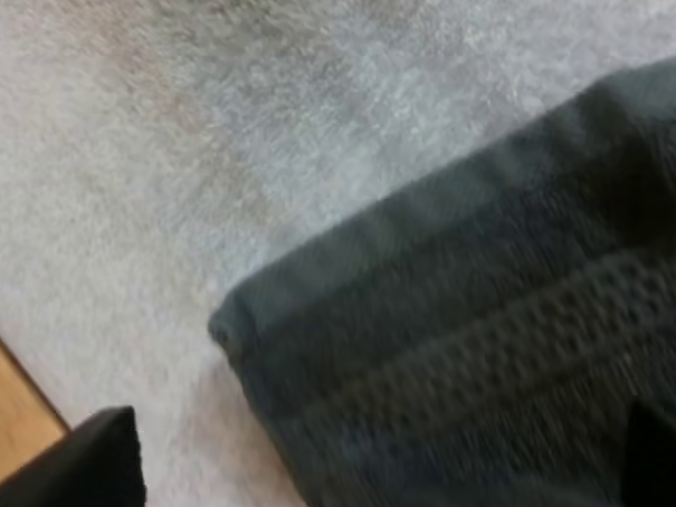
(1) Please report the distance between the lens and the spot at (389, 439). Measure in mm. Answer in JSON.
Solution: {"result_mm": 214}
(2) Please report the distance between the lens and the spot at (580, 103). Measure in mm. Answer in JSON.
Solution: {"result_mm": 207}
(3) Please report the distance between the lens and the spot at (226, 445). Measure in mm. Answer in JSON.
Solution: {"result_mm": 230}
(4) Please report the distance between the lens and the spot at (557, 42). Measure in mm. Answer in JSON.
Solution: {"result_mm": 209}
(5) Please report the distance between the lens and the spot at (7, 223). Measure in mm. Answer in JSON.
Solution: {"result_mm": 253}
